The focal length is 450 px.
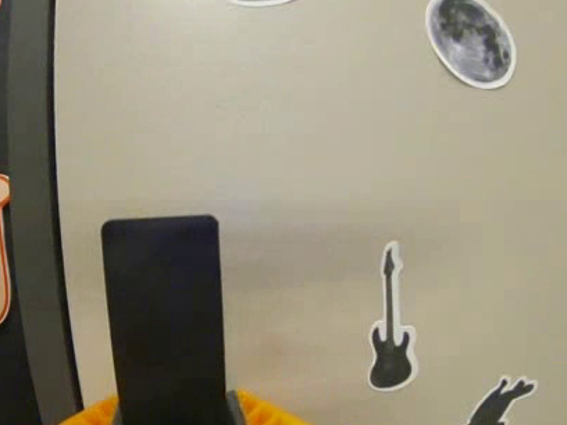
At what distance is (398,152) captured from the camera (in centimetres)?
16.8

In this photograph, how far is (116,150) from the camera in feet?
0.495

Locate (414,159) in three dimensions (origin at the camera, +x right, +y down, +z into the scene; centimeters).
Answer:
(5.1, -2.3, 17.0)

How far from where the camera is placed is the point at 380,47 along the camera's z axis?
0.166 meters

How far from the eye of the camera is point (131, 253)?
0.401ft

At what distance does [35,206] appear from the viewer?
0.148 metres

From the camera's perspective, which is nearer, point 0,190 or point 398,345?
point 398,345

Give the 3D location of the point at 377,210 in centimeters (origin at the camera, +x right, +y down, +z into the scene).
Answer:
(3.5, -0.1, 16.7)

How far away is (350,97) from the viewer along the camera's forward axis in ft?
0.540

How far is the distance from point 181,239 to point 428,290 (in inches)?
4.01

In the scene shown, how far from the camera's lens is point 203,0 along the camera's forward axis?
155 millimetres

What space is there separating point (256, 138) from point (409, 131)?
60 mm

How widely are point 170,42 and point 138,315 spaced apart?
0.112 meters

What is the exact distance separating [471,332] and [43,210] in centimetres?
18.0

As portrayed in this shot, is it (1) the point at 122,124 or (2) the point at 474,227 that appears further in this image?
(2) the point at 474,227

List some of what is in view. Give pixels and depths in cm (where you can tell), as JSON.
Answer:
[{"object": "moon", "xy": [470, 39]}, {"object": "cat", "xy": [489, 417]}, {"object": "shoe cabinet door", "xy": [366, 160], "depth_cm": 16.6}, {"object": "guitar", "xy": [388, 322], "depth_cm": 16.8}]

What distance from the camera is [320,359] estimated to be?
6.38 inches
